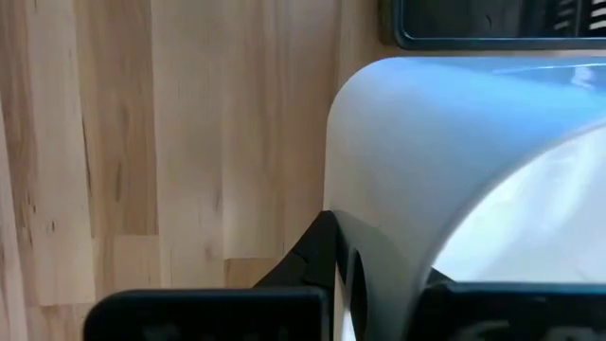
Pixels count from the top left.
What's the range from the camera to the surface at <170, 109>? 20.5 centimeters
Who's closer to the camera, the white translucent basket at <473, 180> or the surface at <133, 239>? the white translucent basket at <473, 180>
Please report the distance between the lens and the surface at <493, 116>. 6.5 centimeters
Which is the closer of the two, the surface at <364, 241> or the surface at <31, 25>? the surface at <364, 241>
Camera distance of the surface at <467, 141>? 6.4 centimeters
